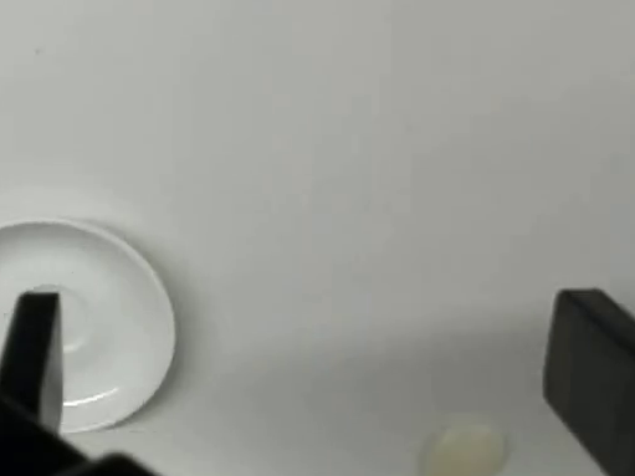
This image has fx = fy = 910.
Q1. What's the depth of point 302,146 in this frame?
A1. The z-distance from the camera to point 302,146 is 0.419 meters.

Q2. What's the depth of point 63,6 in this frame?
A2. The z-distance from the camera to point 63,6 is 0.378 meters.

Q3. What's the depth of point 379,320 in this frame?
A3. The z-distance from the camera to point 379,320 is 0.464 meters.

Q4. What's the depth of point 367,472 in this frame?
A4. The z-distance from the camera to point 367,472 is 0.504 meters.

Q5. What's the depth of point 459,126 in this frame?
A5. The z-distance from the camera to point 459,126 is 0.424 meters.

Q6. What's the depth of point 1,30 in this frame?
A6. The z-distance from the camera to point 1,30 is 0.378 meters.

